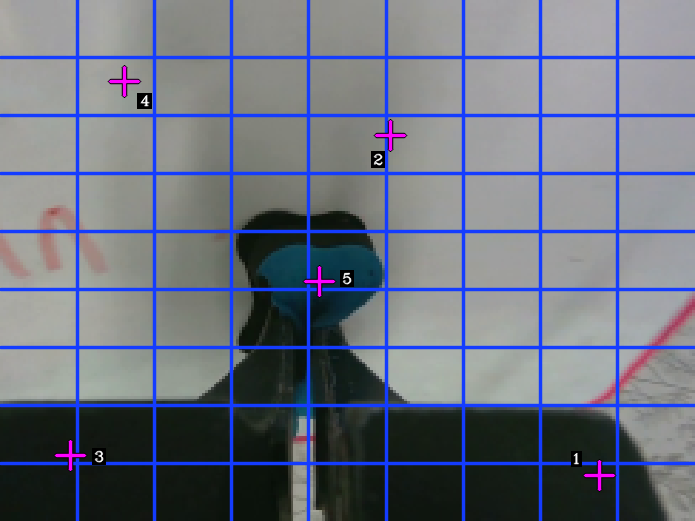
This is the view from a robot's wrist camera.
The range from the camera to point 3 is 31 millimetres.
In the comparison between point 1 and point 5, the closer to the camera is point 1.
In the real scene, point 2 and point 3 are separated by 108 millimetres, point to point.
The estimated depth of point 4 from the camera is 102 millimetres.
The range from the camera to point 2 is 124 millimetres.
